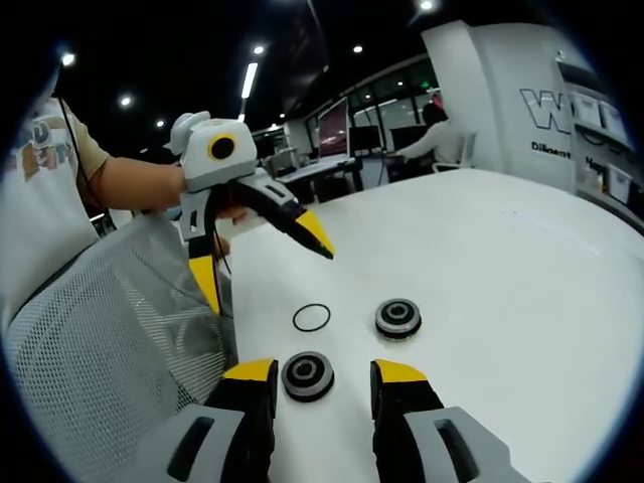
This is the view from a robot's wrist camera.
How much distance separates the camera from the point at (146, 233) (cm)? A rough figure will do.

24 centimetres

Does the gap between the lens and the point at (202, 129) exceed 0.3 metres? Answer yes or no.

No

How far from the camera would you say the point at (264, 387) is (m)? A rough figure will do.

0.08 metres

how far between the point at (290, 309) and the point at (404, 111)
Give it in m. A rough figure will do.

3.85 metres

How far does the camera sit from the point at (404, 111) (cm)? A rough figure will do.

282 centimetres

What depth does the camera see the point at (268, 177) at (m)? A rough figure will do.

0.22 metres

